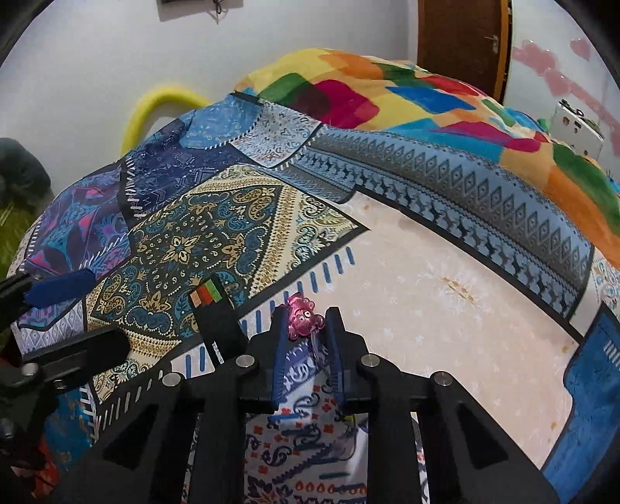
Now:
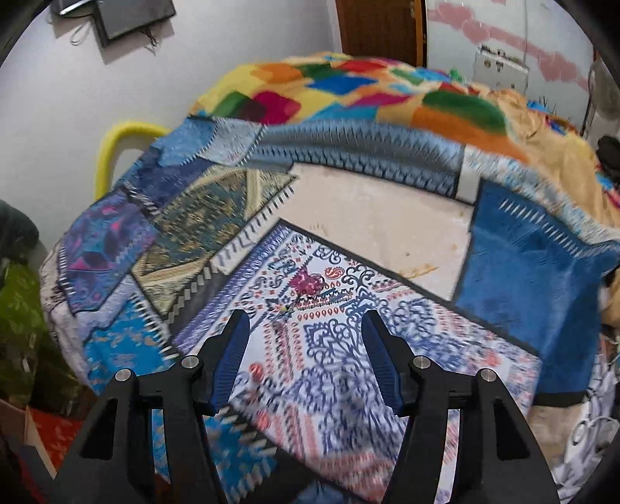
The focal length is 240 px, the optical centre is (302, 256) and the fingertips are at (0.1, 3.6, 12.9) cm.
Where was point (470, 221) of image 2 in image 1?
[568, 363]
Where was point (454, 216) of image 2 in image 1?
[557, 351]
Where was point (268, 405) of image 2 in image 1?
out of view
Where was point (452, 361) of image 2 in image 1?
out of view
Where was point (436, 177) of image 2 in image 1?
[557, 286]
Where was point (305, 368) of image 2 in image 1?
out of view
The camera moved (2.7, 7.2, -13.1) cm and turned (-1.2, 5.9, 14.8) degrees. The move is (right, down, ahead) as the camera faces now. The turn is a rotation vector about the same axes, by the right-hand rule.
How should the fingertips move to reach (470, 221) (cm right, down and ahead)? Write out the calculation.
In image 1: (568, 363)
Lens distortion: too large to triangulate
Depth ≈ 24.3 cm
Right of the camera ≈ 20.9 cm
Down from the camera ≈ -4.3 cm
Offset = (right, down, depth) - fingertips = (20.9, -4.3, 24.3) - (0.1, 3.6, 12.9) = (20.8, -7.9, 11.4) cm
If I closed now, would that point be between the fingertips? no
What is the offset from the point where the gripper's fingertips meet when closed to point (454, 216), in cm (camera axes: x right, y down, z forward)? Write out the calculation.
In image 1: (557, 351)
Lens distortion: too large to triangulate
Depth ≈ 25.1 cm
Right of the camera ≈ 18.9 cm
Down from the camera ≈ -5.0 cm
Offset = (right, down, depth) - fingertips = (18.9, -5.0, 25.1) - (0.1, 3.6, 12.9) = (18.8, -8.6, 12.2) cm
If I closed now, would that point be between the fingertips? no
